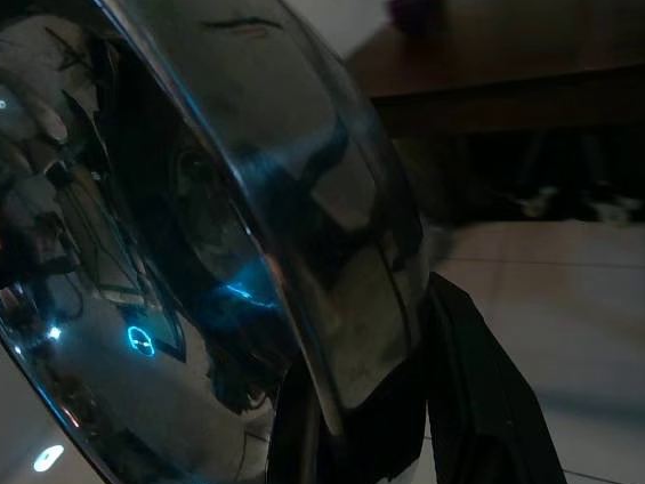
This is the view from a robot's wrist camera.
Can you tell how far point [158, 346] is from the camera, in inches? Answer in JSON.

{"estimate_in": 7.1}

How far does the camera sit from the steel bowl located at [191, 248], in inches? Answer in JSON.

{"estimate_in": 6.4}

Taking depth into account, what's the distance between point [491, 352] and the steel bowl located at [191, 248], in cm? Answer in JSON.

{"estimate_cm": 11.6}

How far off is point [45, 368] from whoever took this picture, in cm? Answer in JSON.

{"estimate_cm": 19.4}

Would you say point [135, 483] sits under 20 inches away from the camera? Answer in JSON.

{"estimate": true}

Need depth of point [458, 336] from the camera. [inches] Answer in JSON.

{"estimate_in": 3.0}

